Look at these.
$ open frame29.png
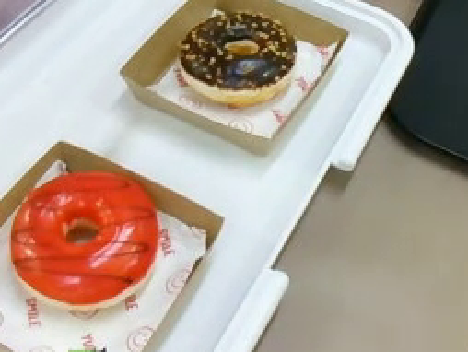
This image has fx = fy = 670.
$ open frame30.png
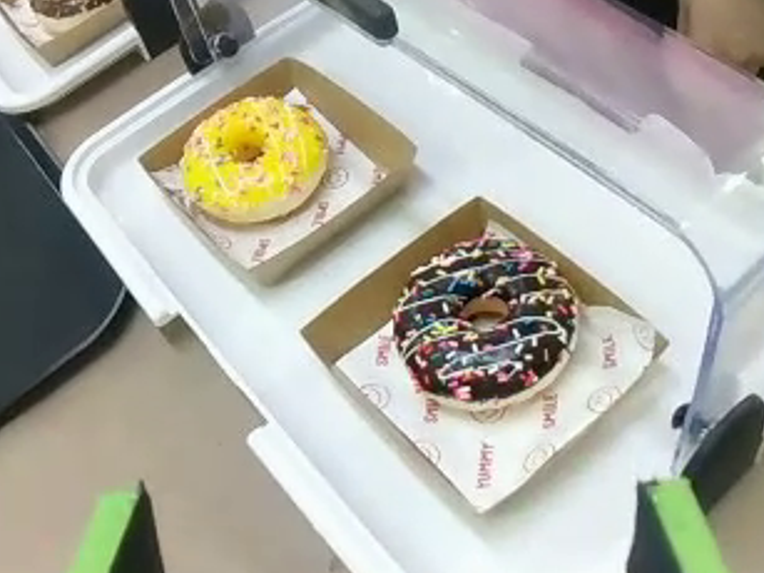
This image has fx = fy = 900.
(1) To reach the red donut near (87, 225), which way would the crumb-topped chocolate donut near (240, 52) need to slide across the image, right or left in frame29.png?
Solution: left
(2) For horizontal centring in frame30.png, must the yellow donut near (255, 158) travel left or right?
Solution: right
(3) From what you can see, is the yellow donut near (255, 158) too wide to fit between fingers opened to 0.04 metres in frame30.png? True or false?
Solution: true
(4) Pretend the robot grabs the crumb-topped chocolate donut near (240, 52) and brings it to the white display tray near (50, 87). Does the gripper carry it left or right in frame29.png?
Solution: left
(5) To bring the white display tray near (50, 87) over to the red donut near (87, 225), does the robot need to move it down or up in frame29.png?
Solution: down
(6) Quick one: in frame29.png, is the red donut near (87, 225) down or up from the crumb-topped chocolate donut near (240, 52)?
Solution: down
